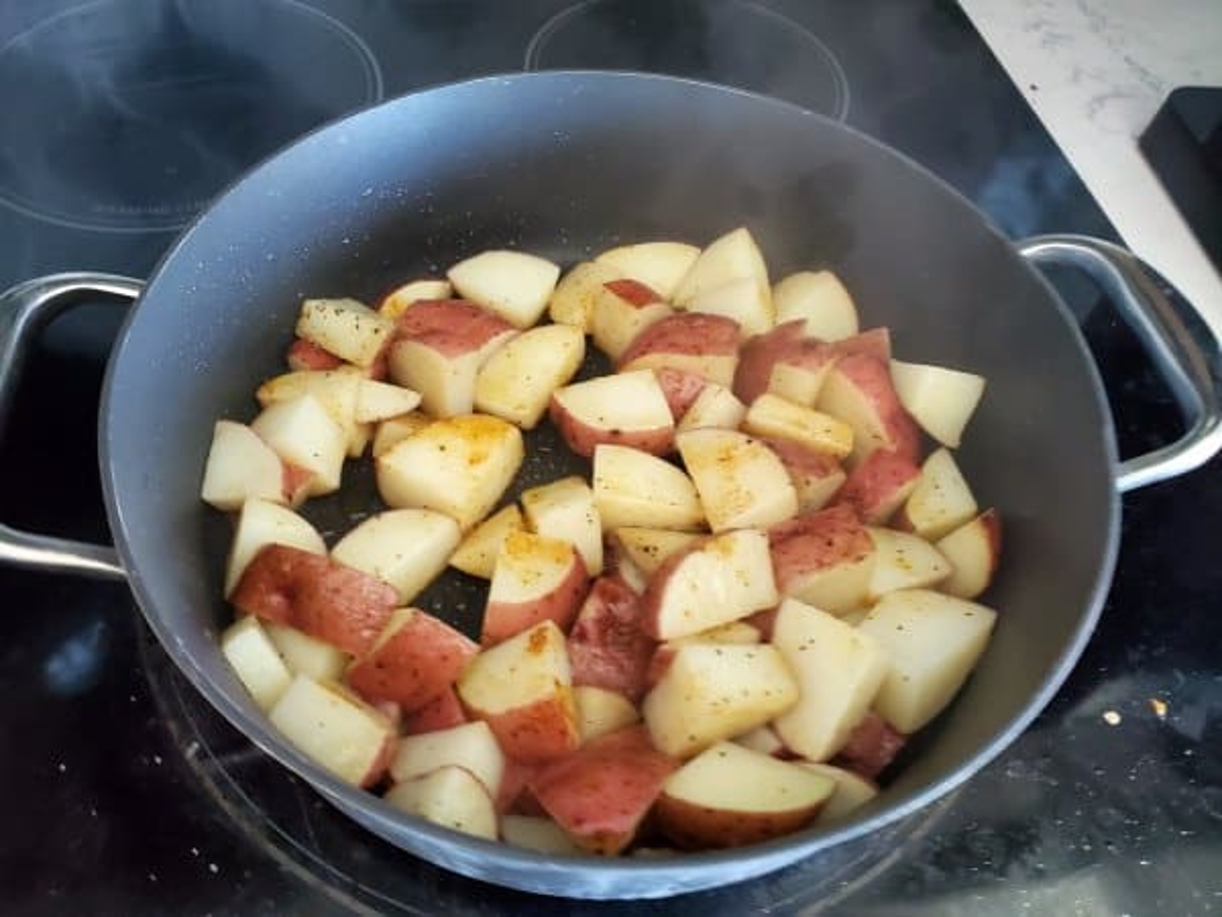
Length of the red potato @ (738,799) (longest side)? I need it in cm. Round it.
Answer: 4 cm
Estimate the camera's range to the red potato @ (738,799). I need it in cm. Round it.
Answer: 44 cm
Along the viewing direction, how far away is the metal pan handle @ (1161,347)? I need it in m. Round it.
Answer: 0.49 m
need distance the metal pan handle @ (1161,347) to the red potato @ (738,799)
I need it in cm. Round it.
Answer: 17 cm
